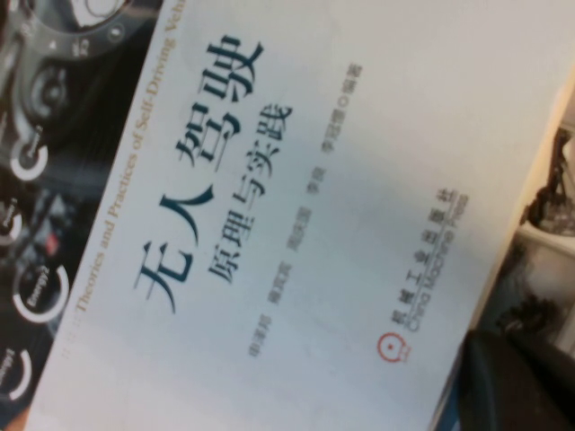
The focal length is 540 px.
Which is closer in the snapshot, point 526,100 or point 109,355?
point 526,100

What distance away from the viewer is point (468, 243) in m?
0.114

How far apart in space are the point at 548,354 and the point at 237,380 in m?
0.067

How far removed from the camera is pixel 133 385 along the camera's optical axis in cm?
14.0

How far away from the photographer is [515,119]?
0.112 m

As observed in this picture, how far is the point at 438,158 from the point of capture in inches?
4.58

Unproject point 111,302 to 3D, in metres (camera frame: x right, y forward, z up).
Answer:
(-0.046, 0.144, -0.020)

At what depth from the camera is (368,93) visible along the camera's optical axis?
0.122 m

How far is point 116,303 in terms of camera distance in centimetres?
14.3

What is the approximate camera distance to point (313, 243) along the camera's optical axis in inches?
4.90

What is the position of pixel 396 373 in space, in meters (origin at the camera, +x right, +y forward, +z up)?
(0.024, 0.117, -0.031)

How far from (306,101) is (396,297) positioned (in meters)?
0.049

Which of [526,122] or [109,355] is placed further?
[109,355]

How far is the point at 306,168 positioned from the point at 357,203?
0.015m

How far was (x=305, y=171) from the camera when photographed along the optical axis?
0.413ft

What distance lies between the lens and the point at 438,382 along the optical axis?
0.376ft

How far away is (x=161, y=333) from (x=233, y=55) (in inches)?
2.81

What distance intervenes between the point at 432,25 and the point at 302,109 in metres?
0.033

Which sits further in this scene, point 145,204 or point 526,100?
point 145,204

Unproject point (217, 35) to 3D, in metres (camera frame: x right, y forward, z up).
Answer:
(-0.017, 0.136, 0.048)

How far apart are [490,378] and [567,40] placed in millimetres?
68
